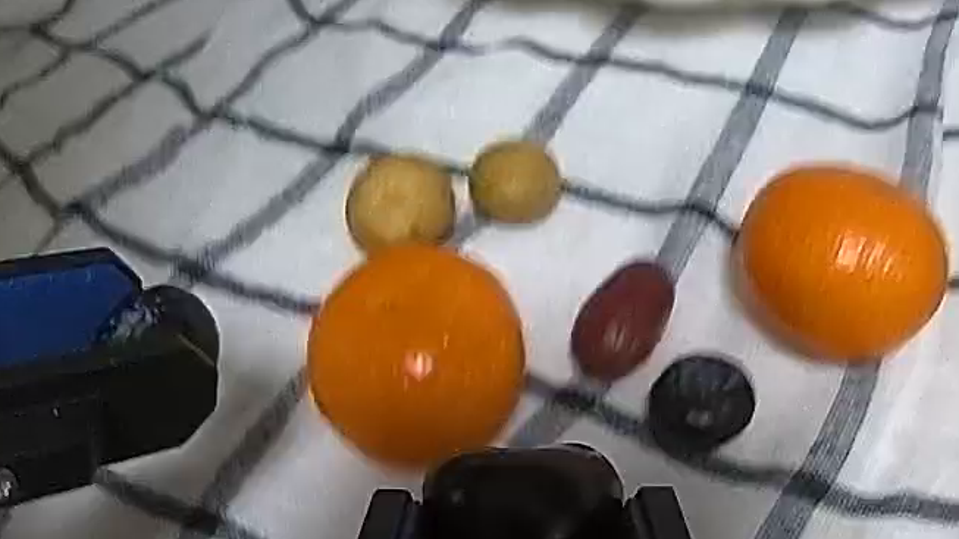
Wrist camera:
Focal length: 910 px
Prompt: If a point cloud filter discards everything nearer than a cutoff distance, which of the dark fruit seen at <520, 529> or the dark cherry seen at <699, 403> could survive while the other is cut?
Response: the dark cherry

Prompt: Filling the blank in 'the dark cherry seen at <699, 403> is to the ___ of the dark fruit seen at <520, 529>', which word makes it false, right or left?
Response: left

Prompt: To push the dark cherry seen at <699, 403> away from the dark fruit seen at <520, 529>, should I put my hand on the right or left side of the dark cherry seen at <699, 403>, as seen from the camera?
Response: left

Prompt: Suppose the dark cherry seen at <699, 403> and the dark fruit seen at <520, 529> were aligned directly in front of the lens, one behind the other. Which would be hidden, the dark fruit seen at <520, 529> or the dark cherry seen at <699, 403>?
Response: the dark cherry

